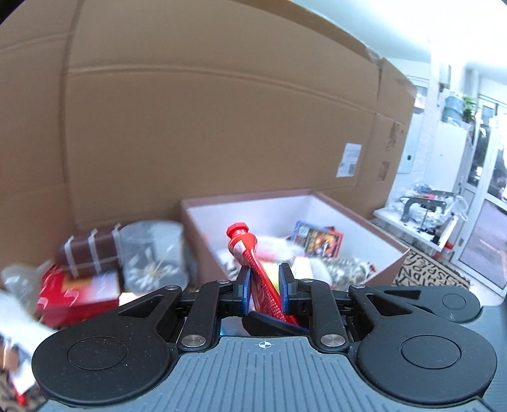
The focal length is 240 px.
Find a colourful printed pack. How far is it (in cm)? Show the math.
Position in the image: (317, 238)
Opposite edges: (291, 236), (340, 245)
Size in pixels = √((340 - 291)² + (245 - 236)²) = 50 px
Real size ≈ 9.4 cm
Distance from the camera = focal length · real size / size in pixels = 240 · 9.4 / 50 = 45.1 cm
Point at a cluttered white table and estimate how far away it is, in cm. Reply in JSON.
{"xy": [421, 206], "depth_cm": 74.2}
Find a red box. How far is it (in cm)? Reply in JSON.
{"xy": [76, 294], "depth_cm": 24.4}
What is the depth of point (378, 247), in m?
0.405
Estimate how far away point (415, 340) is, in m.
0.049
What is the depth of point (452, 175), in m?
1.022
